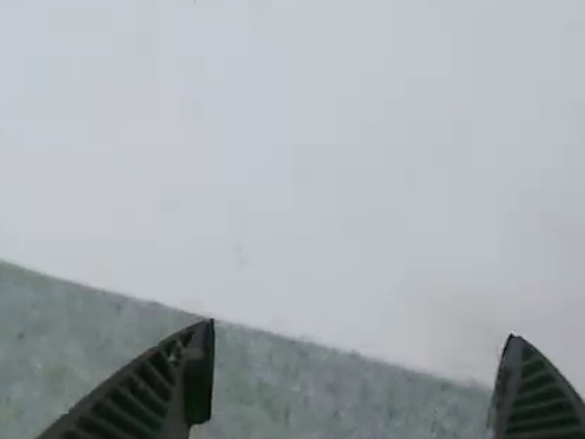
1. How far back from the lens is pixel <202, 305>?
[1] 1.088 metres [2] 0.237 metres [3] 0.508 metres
[3] 0.508 metres
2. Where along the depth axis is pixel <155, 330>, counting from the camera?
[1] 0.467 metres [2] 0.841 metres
[1] 0.467 metres
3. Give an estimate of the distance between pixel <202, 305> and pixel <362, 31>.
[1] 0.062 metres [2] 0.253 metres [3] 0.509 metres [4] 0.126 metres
[2] 0.253 metres
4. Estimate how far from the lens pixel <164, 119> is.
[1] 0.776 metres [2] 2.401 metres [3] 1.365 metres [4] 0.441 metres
[4] 0.441 metres
